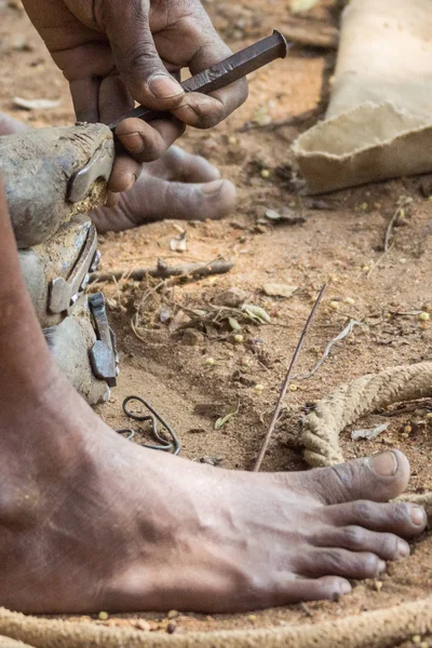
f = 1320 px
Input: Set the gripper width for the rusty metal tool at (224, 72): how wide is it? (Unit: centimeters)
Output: Close to 1.5cm.
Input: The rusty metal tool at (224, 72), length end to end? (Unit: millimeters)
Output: Roughly 135mm.
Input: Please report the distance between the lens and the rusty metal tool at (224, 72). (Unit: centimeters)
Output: Its depth is about 91.4cm.
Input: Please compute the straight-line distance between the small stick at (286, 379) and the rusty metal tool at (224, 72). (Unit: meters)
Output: Around 0.224m, point to point.
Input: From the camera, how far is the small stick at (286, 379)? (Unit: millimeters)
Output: 844mm or so.
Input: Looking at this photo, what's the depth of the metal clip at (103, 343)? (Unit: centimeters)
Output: The depth is 88.5cm.
